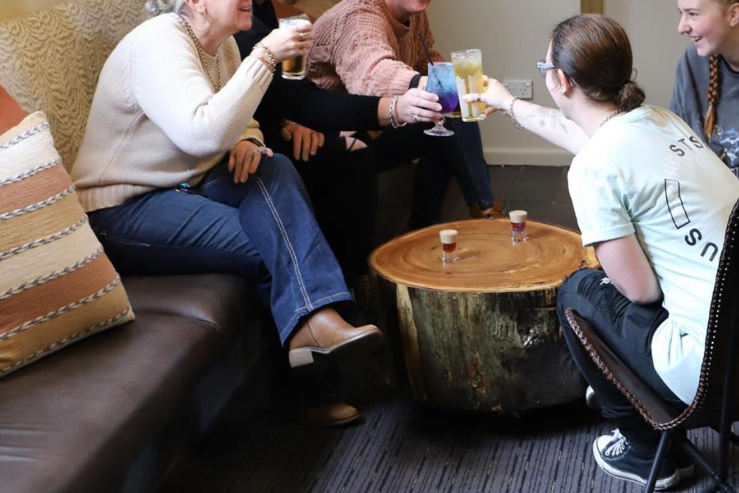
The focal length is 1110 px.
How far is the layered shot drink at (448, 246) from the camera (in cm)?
263.3
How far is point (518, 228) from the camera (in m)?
2.752
